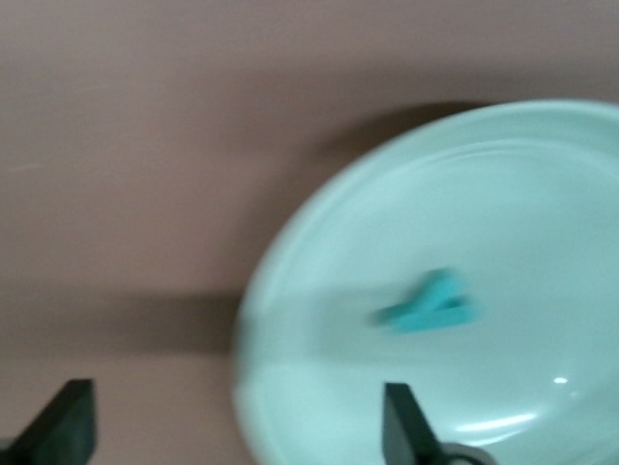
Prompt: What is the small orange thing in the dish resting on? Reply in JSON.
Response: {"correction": "The small thing is teal, not orange", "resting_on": "the pale mint-green dish"}

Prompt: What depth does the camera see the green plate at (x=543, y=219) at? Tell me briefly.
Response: The depth is 20.5 cm.

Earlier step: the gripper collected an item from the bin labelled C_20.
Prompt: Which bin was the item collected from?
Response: Bin C_20.

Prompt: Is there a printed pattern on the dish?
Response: No, its surface looks plain and glossy, with no printed pattern.

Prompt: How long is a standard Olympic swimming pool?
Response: A standard Olympic swimming pool is 50 metres long.

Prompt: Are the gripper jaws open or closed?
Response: The gripper jaws are open, with a wide gap between them.

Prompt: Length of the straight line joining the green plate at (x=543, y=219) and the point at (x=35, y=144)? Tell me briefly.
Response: 19.2 cm or so.

